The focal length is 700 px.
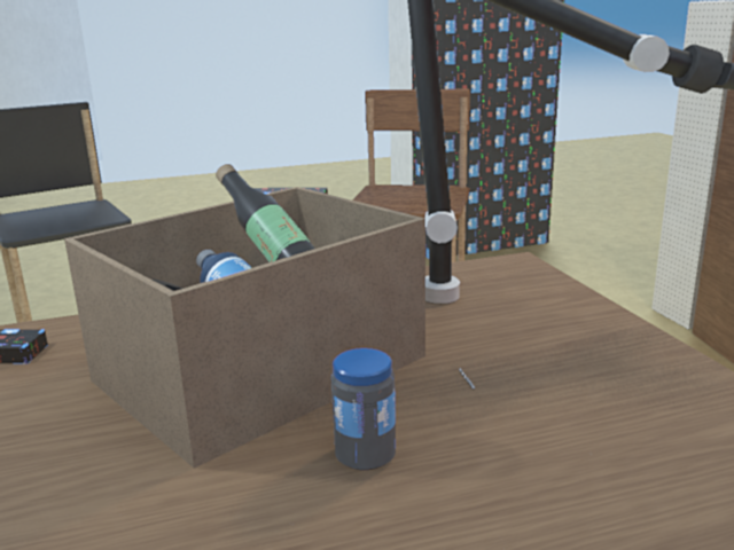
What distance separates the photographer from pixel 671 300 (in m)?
2.69

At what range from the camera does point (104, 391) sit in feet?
3.29

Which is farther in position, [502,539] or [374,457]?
[374,457]

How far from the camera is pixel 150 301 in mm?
796

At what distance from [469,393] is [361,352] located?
0.22 metres

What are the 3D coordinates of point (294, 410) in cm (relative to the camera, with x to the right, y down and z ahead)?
(-9.5, 17.7, 91.9)

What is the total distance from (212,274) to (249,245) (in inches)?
7.94

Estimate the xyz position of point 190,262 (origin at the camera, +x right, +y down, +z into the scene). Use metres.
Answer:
(-0.274, -0.019, 1.095)

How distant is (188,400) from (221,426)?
0.211ft

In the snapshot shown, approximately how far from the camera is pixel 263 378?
2.852 ft

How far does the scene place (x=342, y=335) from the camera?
0.95m

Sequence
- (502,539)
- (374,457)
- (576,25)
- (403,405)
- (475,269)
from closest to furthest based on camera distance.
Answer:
(502,539), (374,457), (403,405), (576,25), (475,269)

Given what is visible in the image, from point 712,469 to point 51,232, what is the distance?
2.26 m

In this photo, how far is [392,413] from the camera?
31.81 inches

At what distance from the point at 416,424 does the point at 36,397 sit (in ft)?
1.78

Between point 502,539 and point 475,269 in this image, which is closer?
point 502,539

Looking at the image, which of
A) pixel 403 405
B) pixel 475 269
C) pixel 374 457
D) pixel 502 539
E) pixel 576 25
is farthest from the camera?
pixel 475 269

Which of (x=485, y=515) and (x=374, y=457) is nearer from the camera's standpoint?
(x=485, y=515)

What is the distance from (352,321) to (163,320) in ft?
0.88

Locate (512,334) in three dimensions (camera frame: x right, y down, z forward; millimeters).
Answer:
(236, 96, 1146)

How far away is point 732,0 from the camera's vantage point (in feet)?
7.34

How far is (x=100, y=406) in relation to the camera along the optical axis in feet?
3.18

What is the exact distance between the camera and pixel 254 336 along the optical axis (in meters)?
0.84
